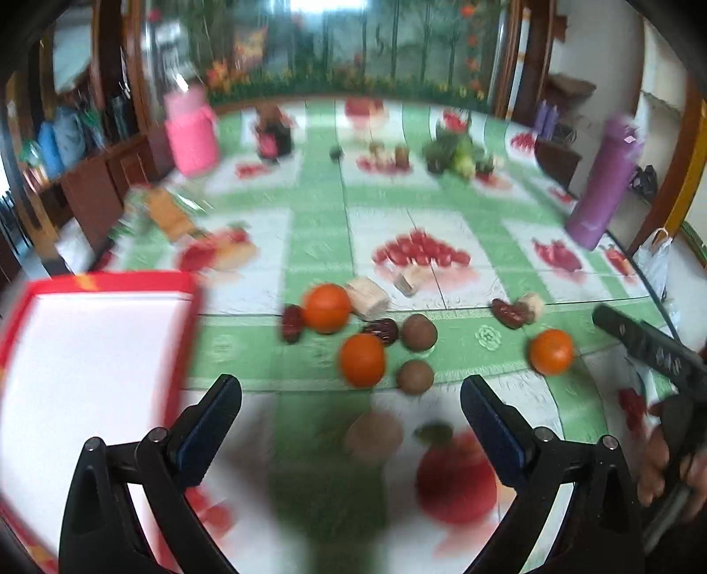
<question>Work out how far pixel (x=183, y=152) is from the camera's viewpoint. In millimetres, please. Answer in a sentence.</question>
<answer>Seen from the camera, pixel (x=183, y=152) lies at a depth of 321 mm.</answer>
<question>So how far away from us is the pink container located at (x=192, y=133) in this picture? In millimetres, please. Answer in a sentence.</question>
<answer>From the lens, the pink container located at (x=192, y=133) is about 302 mm away.</answer>
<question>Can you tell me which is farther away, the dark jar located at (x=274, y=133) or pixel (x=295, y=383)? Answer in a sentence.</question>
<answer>Between the dark jar located at (x=274, y=133) and pixel (x=295, y=383), the one lying at greater depth is the dark jar located at (x=274, y=133).</answer>
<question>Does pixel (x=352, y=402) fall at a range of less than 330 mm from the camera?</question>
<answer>Yep.</answer>
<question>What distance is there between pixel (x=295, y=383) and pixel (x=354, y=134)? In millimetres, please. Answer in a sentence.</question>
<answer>The straight-line distance between pixel (x=295, y=383) and pixel (x=354, y=134) is 479 mm.</answer>
